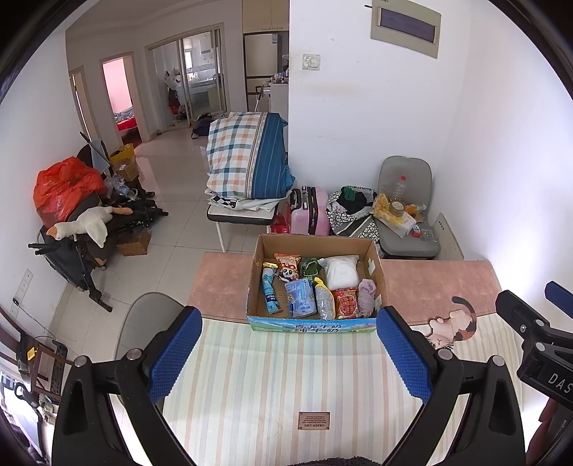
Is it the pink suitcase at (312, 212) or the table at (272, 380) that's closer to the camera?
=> table
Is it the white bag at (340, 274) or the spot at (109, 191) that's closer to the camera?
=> white bag at (340, 274)
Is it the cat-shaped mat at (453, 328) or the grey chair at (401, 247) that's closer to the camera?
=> cat-shaped mat
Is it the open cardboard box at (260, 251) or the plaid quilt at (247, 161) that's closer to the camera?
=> open cardboard box
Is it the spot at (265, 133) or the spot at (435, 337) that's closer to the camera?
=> spot at (435, 337)
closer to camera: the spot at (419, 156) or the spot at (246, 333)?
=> spot at (246, 333)
